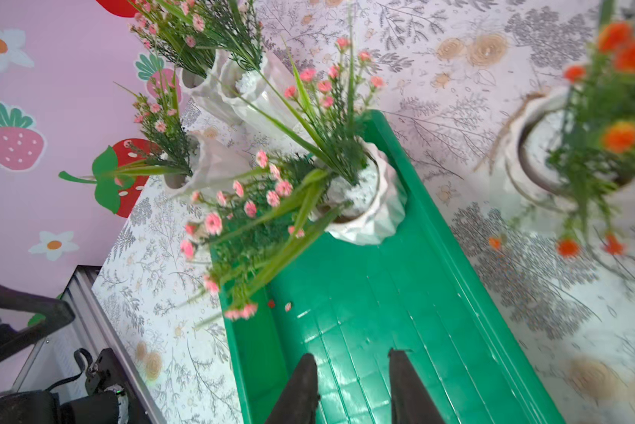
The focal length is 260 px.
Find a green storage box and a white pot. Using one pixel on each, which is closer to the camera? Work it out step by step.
Green storage box: pixel (400, 293), depth ≈ 27.0 cm
White pot: pixel (200, 87), depth ≈ 35.6 cm
Depths: 27.0 < 35.6
Closer: green storage box
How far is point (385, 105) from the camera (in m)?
0.326
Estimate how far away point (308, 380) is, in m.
0.079
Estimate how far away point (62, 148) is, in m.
0.445
